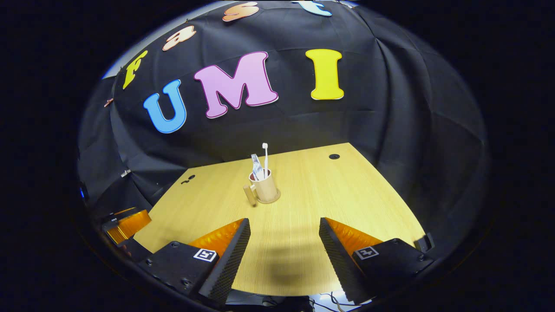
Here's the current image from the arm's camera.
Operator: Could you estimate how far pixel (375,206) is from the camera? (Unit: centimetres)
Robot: 30.8cm
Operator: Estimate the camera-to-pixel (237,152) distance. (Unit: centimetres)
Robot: 77.7cm
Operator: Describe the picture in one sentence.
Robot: A fisheye view from between two black and orange gripper fingers shows a cup holding a toothbrush on a light wooden table, with colorful letters spelling "Fast UMI" on a black cloth behind it.
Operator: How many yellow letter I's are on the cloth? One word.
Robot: One
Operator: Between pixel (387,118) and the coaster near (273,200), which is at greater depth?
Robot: pixel (387,118)
